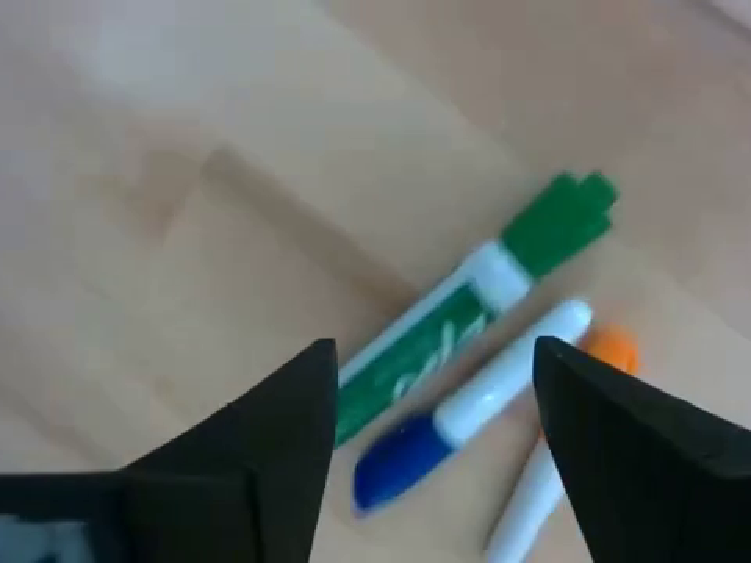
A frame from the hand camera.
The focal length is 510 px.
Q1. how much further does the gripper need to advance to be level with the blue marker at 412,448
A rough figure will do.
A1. approx. 2 cm

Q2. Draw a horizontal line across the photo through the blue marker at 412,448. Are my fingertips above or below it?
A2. above

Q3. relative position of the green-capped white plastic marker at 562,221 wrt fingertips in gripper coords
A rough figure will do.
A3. right: 3 cm, up: 3 cm, forward: 2 cm

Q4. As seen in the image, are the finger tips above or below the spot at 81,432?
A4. above

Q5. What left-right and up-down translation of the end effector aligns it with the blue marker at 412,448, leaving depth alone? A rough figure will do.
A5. left: 1 cm, down: 4 cm

